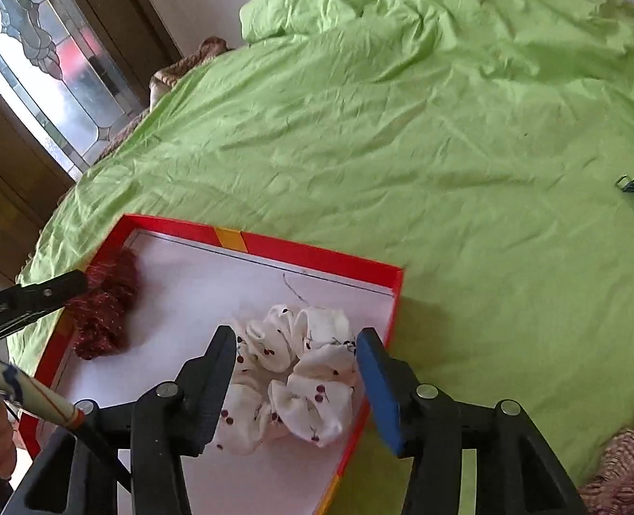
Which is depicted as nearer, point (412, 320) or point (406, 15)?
point (412, 320)

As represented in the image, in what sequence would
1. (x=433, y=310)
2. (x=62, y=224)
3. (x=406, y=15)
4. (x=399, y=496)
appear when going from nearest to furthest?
(x=399, y=496)
(x=433, y=310)
(x=406, y=15)
(x=62, y=224)

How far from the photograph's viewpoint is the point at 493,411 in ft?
0.231

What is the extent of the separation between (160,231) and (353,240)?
0.173 meters

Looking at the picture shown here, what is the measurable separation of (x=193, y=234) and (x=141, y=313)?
0.258ft

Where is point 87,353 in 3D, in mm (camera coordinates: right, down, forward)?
(-187, 81, 179)

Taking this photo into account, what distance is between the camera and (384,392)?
0.273 ft

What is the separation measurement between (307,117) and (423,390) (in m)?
0.301

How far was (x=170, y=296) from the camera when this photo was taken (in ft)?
0.682

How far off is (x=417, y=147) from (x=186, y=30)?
103.8cm

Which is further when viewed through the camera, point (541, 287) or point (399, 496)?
point (541, 287)

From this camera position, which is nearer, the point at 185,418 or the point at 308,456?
the point at 185,418

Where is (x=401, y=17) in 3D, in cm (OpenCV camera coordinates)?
(12.6, -33.0, 29.5)

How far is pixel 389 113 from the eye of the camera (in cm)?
28.0

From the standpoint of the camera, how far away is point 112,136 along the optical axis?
0.738 meters

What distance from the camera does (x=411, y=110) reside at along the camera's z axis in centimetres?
27.8

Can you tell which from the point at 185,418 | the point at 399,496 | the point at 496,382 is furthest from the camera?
the point at 496,382

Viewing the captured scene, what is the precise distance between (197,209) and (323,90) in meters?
0.213

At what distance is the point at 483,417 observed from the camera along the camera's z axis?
69 millimetres

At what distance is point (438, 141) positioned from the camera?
0.789ft

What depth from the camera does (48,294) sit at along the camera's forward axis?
136 millimetres

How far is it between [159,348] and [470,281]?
0.217m

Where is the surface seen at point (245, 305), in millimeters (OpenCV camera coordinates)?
(-47, 33, 192)
